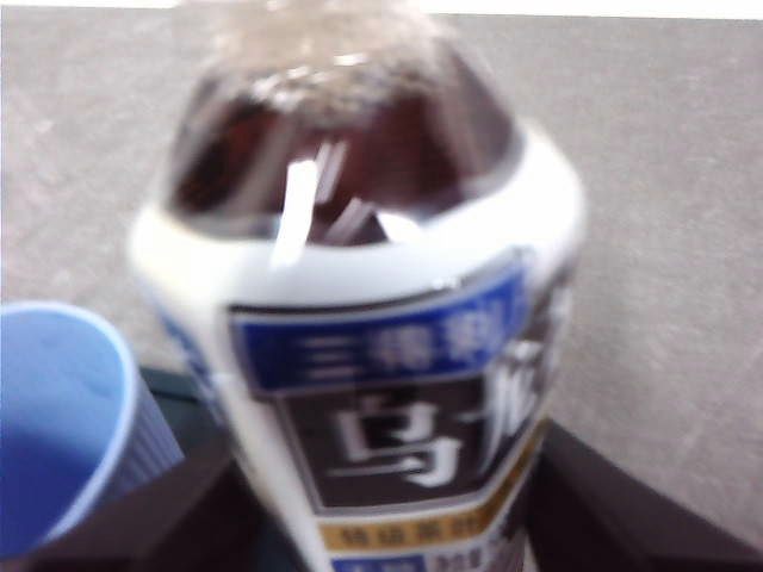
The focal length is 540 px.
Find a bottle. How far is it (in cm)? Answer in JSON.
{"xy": [355, 238], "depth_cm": 8.4}
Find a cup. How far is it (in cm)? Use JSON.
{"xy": [86, 435], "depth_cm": 17.7}
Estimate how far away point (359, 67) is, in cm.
10.8
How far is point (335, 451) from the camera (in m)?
0.061
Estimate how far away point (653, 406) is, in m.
0.230
